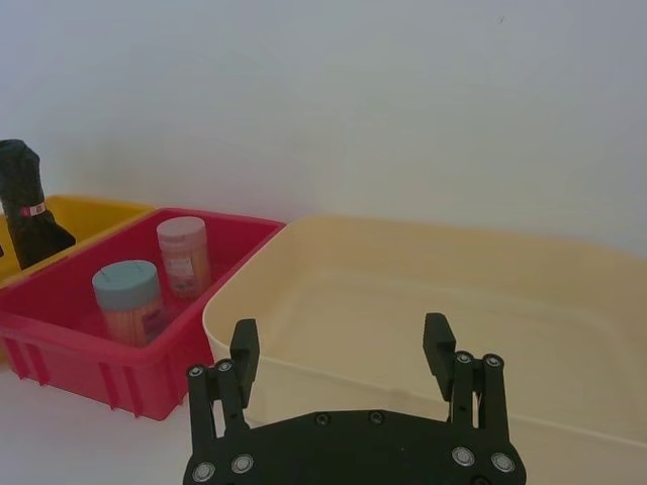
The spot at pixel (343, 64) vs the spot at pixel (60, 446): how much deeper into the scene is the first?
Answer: 117 mm
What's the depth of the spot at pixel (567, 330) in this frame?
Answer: 373 mm
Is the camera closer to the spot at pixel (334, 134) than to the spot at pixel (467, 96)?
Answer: No
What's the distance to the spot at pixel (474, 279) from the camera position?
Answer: 443 mm
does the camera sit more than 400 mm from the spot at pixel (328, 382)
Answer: No
